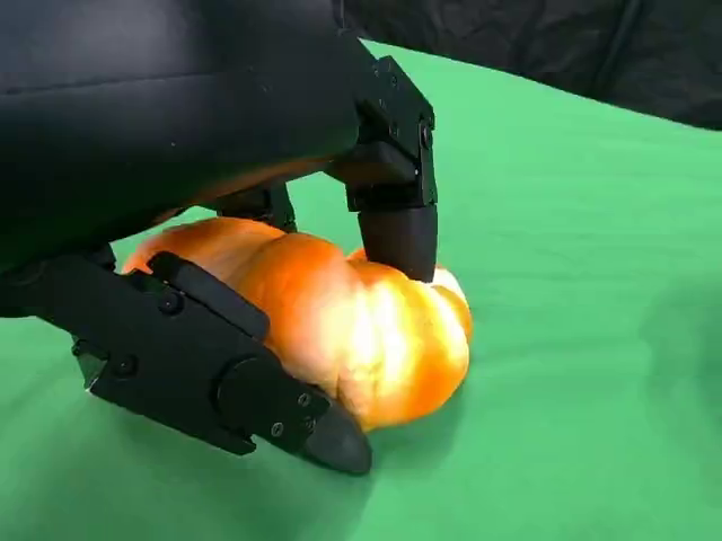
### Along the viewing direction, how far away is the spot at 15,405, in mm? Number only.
136

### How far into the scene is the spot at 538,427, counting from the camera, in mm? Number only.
146

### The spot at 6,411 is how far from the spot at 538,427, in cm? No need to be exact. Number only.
17

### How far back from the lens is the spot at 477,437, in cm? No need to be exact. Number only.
14

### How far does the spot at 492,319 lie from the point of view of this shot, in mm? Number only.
184

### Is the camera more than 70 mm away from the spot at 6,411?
Yes.

